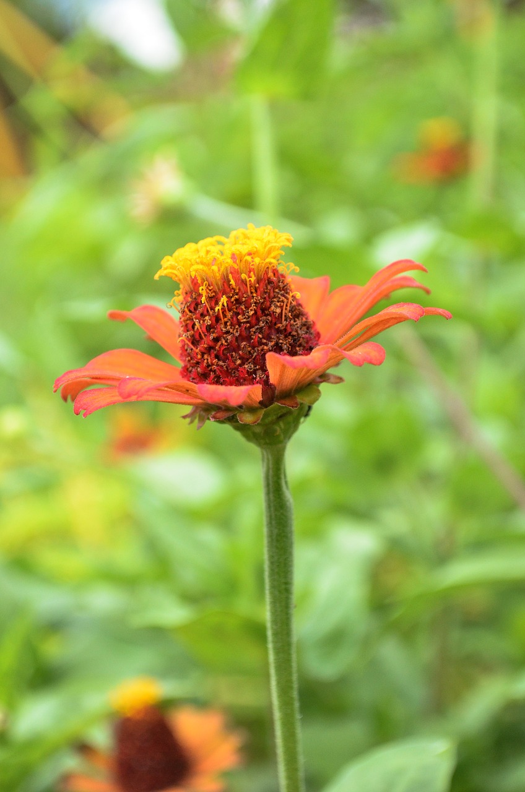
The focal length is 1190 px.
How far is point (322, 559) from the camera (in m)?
0.270
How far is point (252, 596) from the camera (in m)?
0.265
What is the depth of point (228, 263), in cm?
17.9
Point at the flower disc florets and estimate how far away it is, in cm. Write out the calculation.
Position in the image: (236, 307)
Edge pixels: (231, 234), (244, 384)
Apparent size = √((244 − 231)² + (384 − 234)²) = 151 px
Physical size ≈ 2.3 cm
Distance = focal length × physical size / apparent size = 1190 × 2.3 / 151 = 18.1 cm
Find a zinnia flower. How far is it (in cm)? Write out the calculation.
Position in the image: (245, 331)
Edge pixels: (58, 379), (426, 288)
Apparent size = √((426 − 58)² + (379 − 288)²) = 379 px
Physical size ≈ 5.7 cm
Distance = focal length × physical size / apparent size = 1190 × 5.7 / 379 = 17.9 cm
